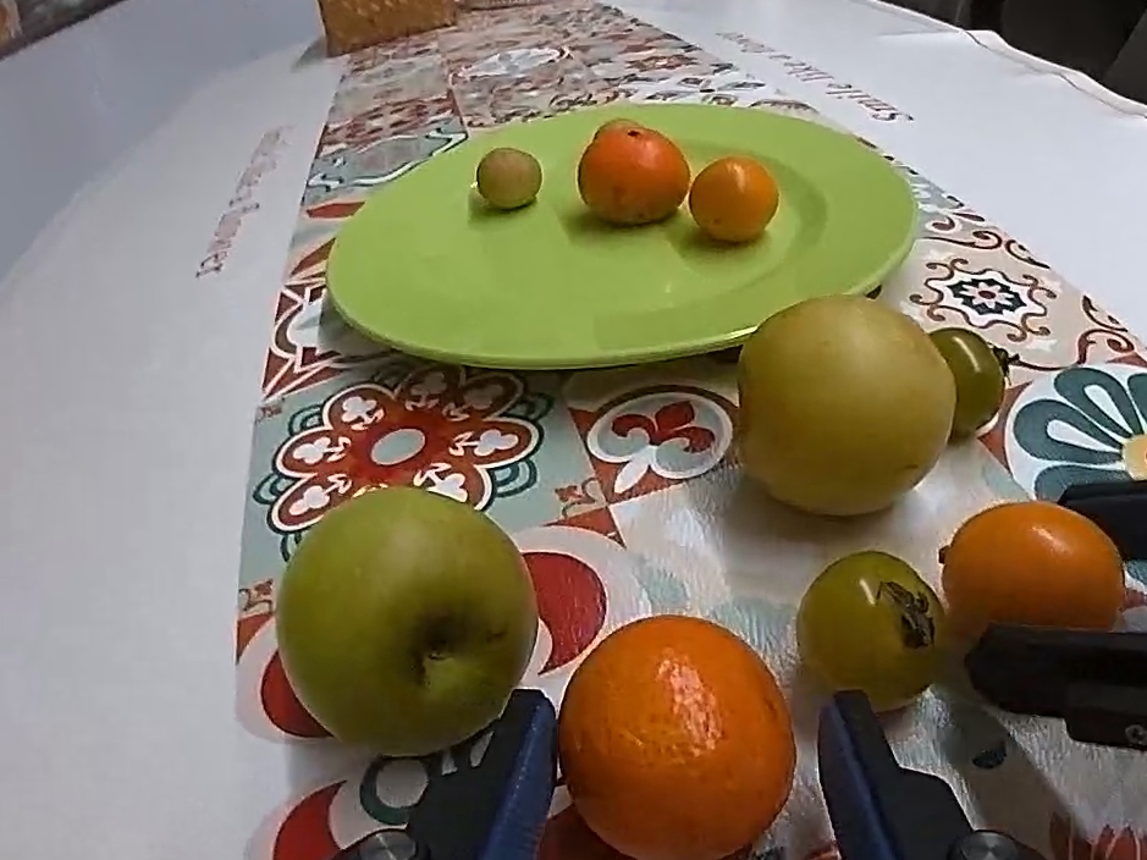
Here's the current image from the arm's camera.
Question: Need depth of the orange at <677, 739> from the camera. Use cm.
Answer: 10.3 centimeters.

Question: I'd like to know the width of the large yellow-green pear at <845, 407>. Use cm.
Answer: 4.7 centimeters.

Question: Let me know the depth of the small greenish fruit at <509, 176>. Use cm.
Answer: 27.3 centimeters.

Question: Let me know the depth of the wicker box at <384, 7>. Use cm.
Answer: 65.4 centimeters.

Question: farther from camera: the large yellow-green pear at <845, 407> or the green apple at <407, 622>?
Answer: The large yellow-green pear.

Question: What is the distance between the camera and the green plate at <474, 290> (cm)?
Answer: 24.1 centimeters.

